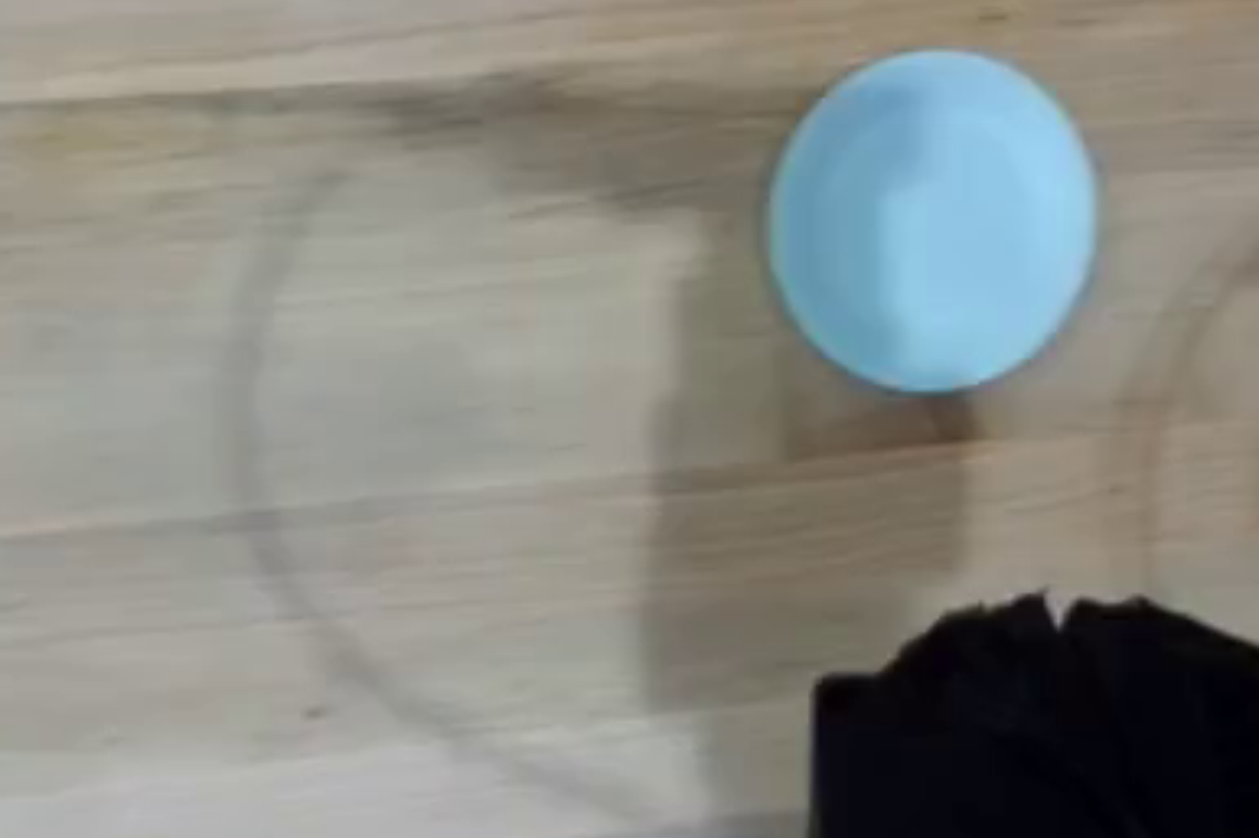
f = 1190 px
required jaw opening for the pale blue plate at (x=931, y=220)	0.12 meters
